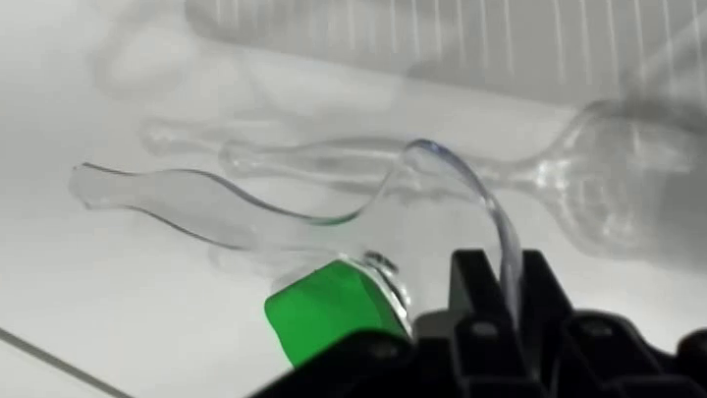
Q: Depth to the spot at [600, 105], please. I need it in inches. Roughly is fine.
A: 11 in.
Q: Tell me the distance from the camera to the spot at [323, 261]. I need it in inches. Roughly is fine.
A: 13 in.
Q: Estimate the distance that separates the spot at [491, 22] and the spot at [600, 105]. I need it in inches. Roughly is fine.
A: 2 in.
